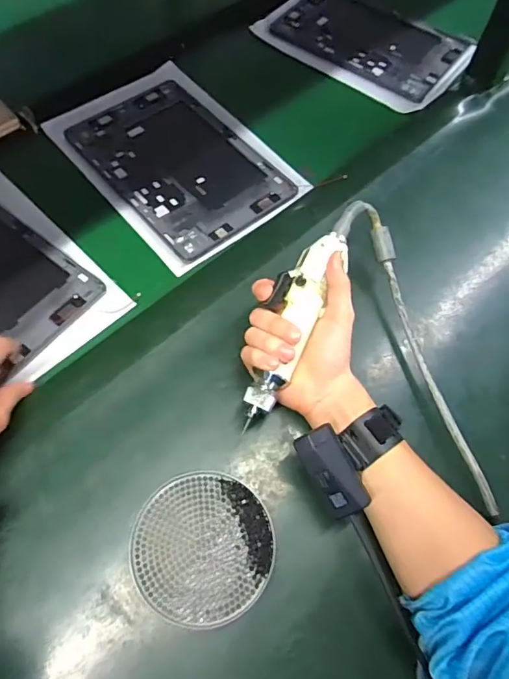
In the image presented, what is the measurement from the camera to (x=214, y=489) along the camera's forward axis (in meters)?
0.407

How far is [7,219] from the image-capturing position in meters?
0.524

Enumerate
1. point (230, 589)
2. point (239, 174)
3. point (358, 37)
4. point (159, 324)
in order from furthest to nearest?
point (358, 37), point (239, 174), point (159, 324), point (230, 589)

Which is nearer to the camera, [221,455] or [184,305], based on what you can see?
[221,455]

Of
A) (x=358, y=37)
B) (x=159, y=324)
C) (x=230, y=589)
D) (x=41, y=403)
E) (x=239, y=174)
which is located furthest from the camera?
(x=358, y=37)

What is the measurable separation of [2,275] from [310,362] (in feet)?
1.095

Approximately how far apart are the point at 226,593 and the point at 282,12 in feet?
2.504

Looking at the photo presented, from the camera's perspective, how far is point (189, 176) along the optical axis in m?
0.566

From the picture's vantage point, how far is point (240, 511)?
1.313 feet

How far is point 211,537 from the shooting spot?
0.393 meters

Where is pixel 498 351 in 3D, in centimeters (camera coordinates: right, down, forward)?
(25.2, 1.2, 49.3)

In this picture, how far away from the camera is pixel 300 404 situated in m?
0.418

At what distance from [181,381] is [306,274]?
5.91 inches

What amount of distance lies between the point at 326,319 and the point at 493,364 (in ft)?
0.638

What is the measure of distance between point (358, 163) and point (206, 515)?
42.7 cm

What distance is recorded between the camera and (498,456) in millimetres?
446

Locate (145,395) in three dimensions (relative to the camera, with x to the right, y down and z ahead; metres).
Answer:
(-0.098, 0.050, 0.429)

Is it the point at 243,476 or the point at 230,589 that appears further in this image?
the point at 243,476

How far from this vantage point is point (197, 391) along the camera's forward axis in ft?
1.442

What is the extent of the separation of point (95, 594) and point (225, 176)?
450 millimetres

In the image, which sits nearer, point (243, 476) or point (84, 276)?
point (243, 476)

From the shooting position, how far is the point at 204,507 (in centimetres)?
40.1

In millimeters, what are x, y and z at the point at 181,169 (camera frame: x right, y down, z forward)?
(-88, -205, 572)
